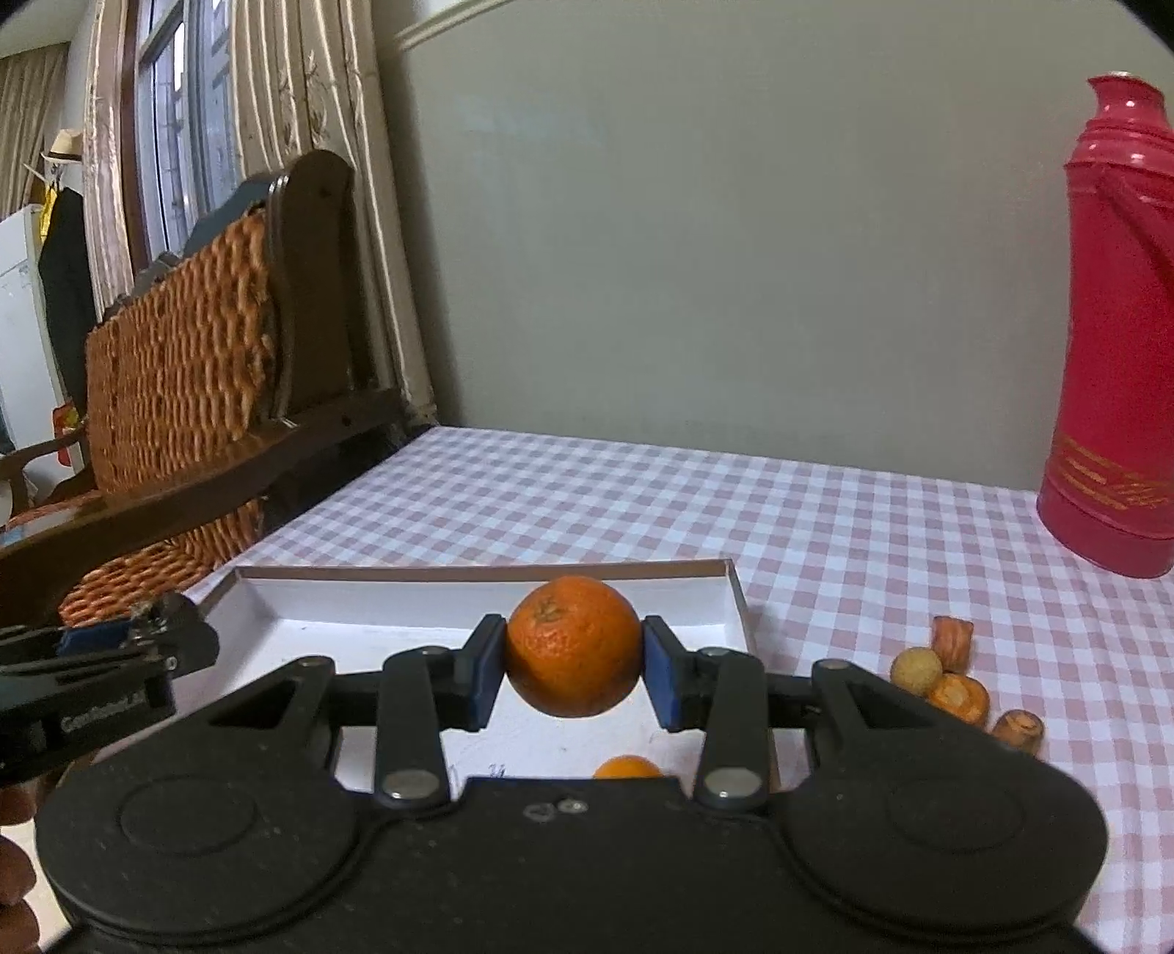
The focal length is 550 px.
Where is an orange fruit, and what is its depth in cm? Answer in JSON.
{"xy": [572, 637], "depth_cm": 12.2}
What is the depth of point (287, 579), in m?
0.328
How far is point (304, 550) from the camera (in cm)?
44.5
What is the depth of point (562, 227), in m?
0.541
